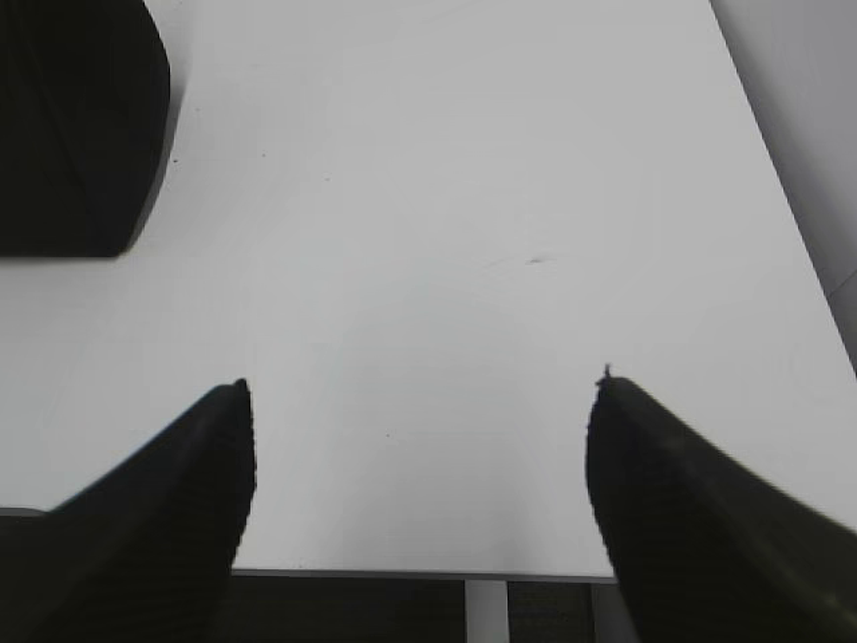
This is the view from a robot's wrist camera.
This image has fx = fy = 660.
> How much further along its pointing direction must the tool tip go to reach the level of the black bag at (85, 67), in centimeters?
25.6 cm
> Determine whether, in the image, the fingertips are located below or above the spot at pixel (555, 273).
below
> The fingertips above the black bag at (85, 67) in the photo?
no
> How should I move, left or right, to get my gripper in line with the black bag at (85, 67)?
left
